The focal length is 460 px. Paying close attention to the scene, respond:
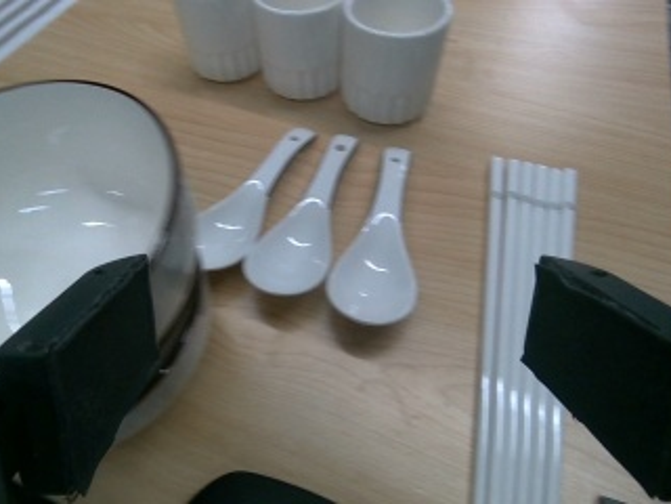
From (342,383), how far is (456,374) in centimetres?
5.4

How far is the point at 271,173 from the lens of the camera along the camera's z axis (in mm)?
274

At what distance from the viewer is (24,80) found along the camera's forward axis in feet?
1.126

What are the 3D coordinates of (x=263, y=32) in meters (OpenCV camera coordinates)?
(-0.047, -0.142, 0.291)

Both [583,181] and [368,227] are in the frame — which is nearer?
[368,227]

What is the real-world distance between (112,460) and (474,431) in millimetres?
163

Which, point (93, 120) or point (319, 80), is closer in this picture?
point (93, 120)

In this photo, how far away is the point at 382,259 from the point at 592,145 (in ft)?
0.557

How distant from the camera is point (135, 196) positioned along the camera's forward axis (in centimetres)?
18.0

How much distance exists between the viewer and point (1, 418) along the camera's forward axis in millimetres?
57

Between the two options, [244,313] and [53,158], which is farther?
[244,313]

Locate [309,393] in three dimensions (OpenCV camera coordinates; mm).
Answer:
(-13, 67, 216)

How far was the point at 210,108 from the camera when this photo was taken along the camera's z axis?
32.5 cm

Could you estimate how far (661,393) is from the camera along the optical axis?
2.74 inches

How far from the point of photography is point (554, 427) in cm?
21.0

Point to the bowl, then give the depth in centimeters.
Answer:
(3, 229), 17.1 centimeters

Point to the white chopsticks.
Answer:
(521, 316)

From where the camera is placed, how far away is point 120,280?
77mm

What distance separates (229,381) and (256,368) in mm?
14
